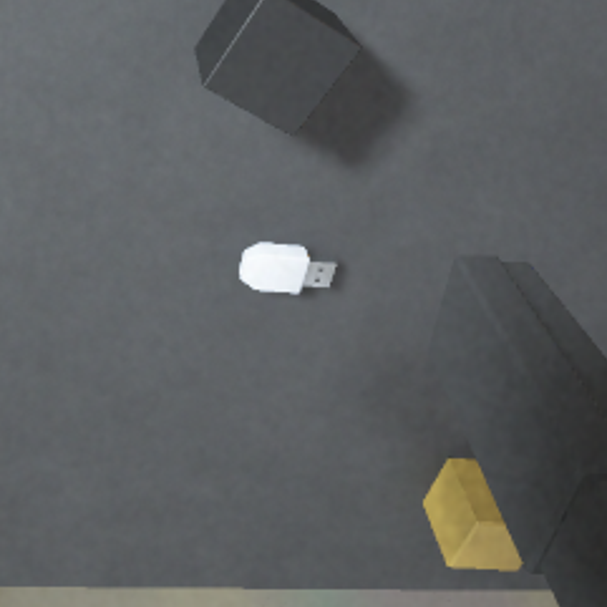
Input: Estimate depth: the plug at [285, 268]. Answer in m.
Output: 0.267 m or so.
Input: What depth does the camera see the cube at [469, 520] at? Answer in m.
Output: It's about 0.358 m away.
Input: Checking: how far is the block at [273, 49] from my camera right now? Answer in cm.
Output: The camera is 18.4 cm from the block at [273, 49].
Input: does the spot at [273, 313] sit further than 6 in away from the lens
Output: yes
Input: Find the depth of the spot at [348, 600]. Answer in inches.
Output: The spot at [348, 600] sits about 29.4 in away.
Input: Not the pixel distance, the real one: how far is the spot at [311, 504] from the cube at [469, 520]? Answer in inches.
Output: I'd say 3.1 in.
